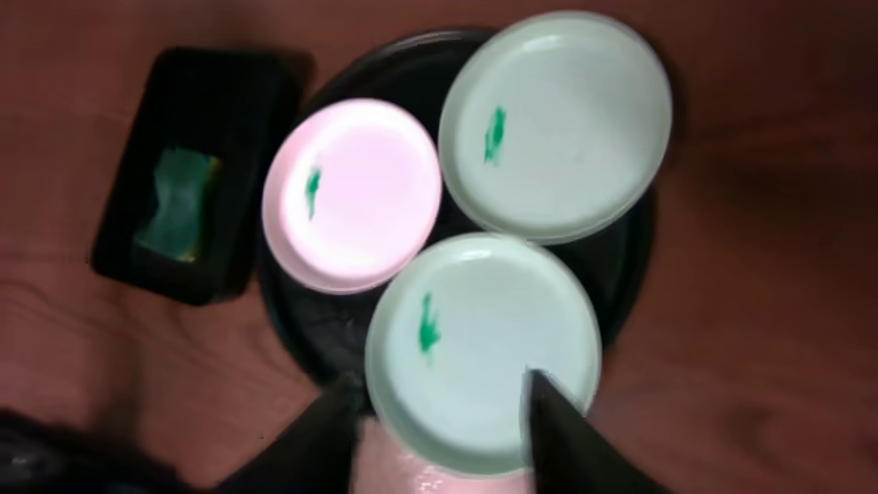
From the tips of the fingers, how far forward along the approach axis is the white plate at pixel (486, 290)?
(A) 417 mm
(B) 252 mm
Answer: (B) 252 mm
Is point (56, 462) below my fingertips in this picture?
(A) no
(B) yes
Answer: (B) yes
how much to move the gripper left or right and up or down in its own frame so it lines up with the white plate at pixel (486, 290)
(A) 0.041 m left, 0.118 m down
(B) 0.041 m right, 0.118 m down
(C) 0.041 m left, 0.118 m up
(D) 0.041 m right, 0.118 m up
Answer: (B) 0.041 m right, 0.118 m down
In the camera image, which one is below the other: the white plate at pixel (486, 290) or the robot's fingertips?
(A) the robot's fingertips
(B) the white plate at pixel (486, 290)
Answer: (A) the robot's fingertips
